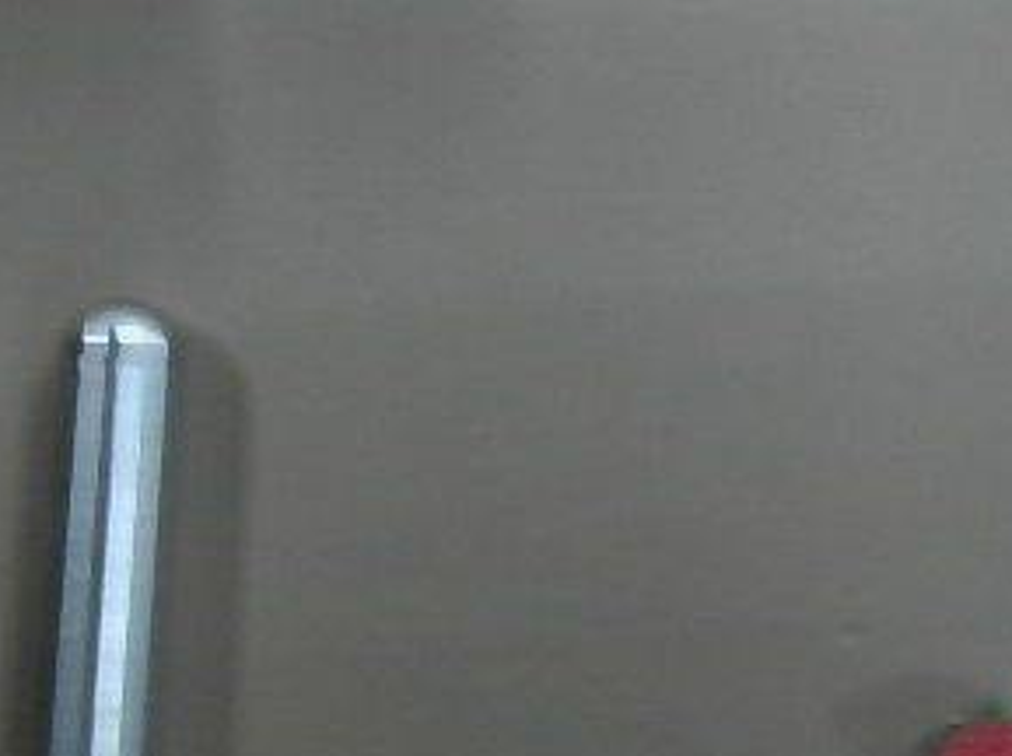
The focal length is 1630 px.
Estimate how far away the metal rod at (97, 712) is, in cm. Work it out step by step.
True size ≈ 1.8 cm
Edge pixels: (55, 710), (146, 716)
Size in pixels = √((146 - 55)² + (716 - 710)²) = 91 px
Distance from the camera = focal length × true size / size in pixels = 1630 × 1.8 / 91 = 32.2 cm
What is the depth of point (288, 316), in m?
0.353
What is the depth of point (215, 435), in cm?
35.3
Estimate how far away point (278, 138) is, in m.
0.353
